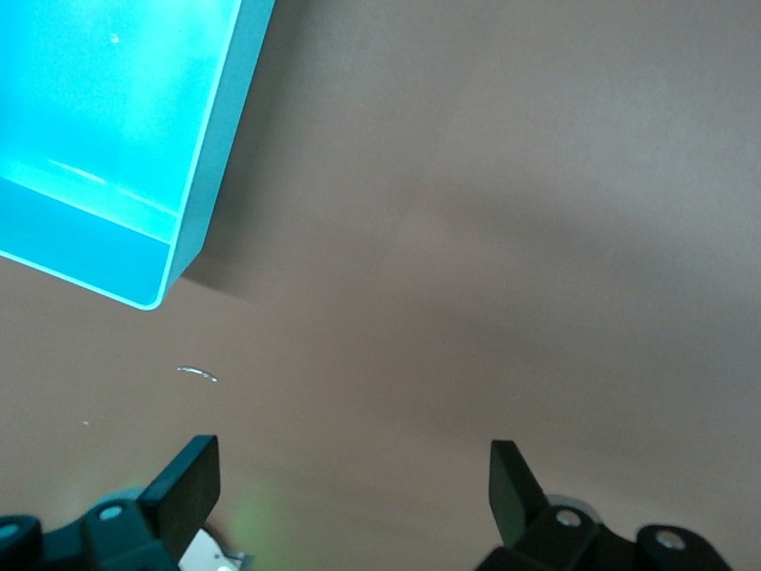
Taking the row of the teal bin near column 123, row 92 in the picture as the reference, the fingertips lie below it.
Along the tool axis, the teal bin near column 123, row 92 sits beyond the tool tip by 23.6 cm.
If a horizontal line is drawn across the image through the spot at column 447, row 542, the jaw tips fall above it.
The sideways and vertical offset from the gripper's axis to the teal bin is 20.8 cm left and 20.8 cm up.
